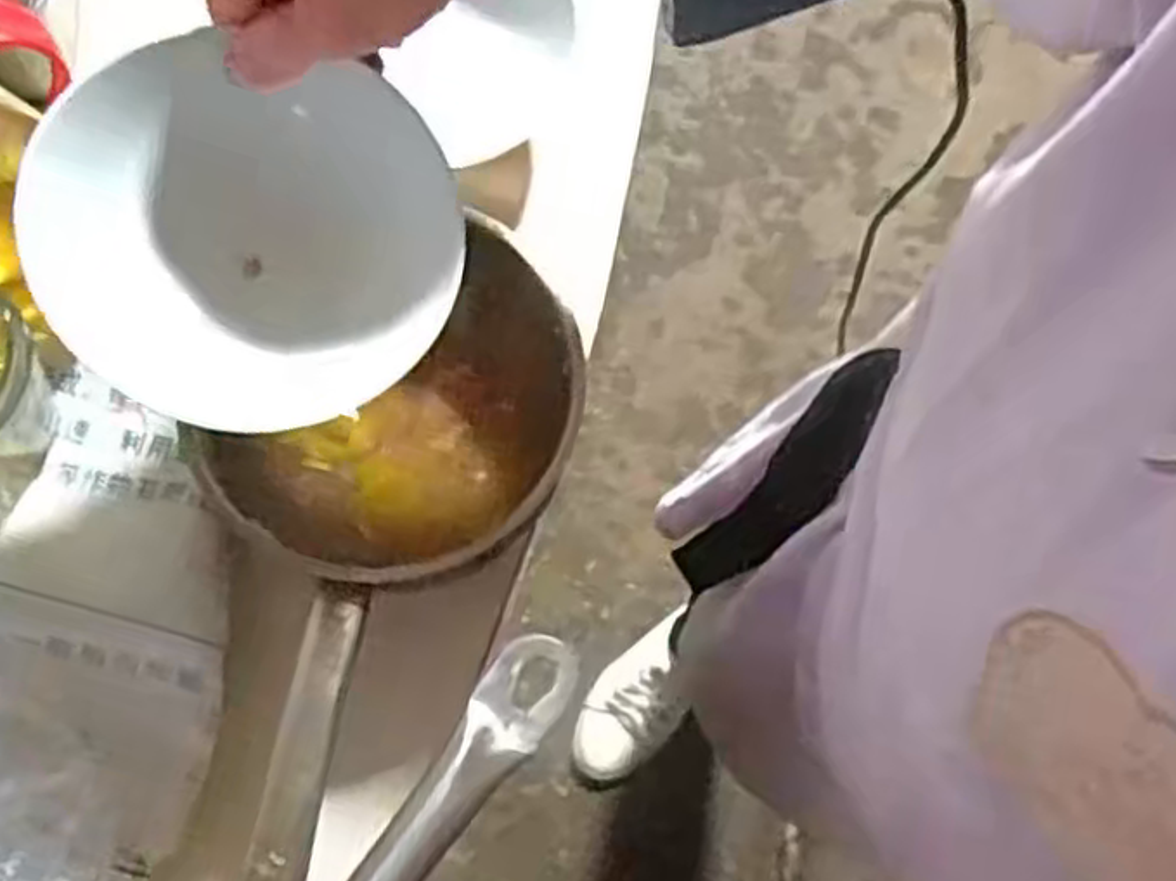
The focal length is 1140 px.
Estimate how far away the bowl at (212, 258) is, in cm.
41.2
